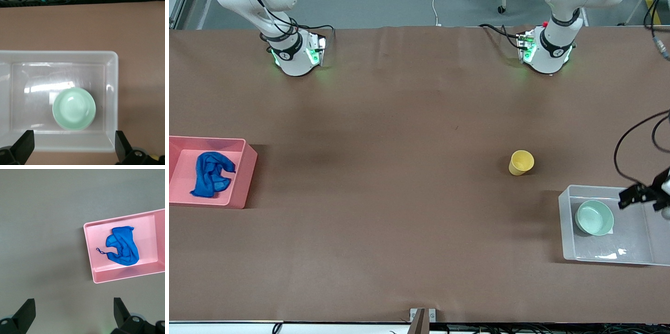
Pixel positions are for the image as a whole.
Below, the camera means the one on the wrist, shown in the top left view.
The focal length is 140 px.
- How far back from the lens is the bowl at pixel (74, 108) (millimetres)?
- 429 millimetres or so.
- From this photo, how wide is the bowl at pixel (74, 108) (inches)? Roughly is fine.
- 5 inches, roughly.
